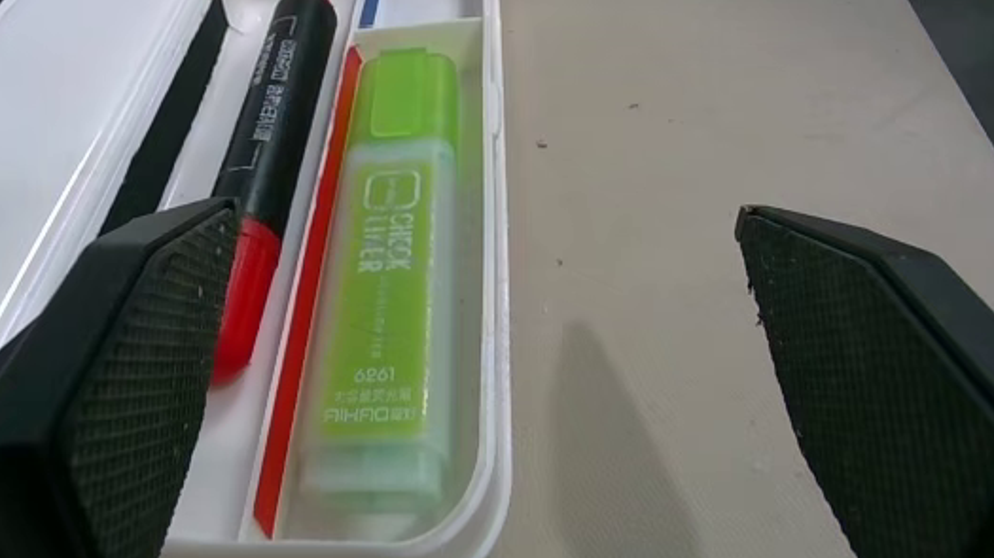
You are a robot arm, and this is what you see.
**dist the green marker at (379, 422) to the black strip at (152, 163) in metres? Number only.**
0.096

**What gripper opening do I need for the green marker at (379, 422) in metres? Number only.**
0.025

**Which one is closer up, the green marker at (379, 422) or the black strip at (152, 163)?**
green marker

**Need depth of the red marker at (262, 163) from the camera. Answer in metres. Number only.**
0.163

